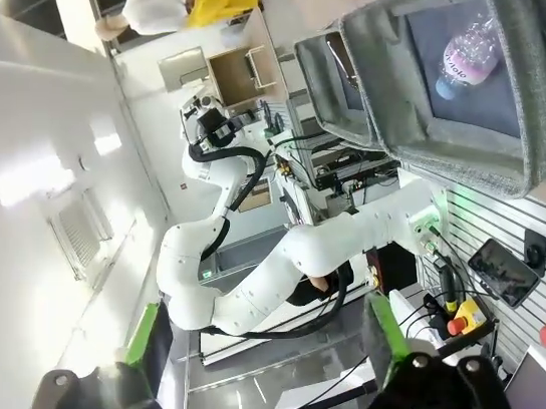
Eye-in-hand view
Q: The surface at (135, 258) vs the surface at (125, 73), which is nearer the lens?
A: surface at (135, 258)
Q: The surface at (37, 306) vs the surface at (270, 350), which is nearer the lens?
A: surface at (37, 306)
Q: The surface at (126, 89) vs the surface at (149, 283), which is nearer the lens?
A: surface at (149, 283)
